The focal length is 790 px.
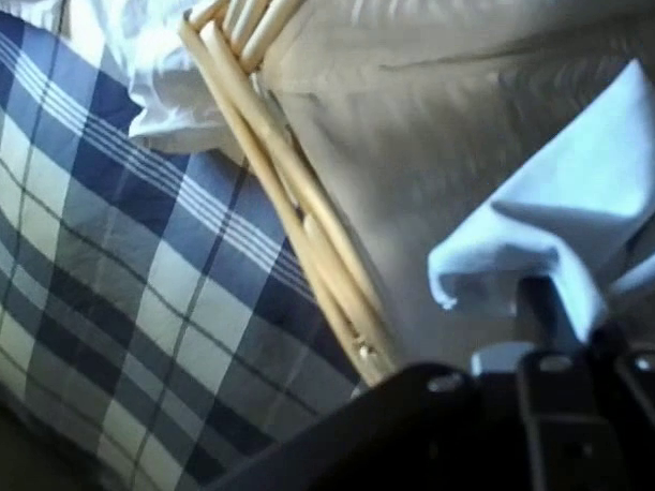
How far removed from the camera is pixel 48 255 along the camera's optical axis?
121.1cm

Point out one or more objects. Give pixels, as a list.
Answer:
- pale pillow case [597,169]

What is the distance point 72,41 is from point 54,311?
0.440m

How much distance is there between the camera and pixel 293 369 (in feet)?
3.226

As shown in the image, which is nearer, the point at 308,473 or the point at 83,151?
the point at 308,473

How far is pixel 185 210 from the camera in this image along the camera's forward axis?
100.4 cm

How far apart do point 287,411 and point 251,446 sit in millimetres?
105

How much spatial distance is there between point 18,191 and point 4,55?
0.651 feet

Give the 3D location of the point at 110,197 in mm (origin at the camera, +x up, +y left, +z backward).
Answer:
(63, 284, -1080)

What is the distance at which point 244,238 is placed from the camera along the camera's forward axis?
961 millimetres

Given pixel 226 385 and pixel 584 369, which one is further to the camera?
pixel 226 385

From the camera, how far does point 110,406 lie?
1254 millimetres

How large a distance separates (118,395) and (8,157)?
384 mm

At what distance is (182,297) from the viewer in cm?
106.3

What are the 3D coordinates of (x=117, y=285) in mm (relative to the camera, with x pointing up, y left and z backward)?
(-56, 290, -1137)

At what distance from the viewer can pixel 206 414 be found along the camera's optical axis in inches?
43.91

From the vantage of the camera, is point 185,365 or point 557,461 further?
point 185,365

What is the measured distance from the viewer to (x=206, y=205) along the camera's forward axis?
97.9 centimetres
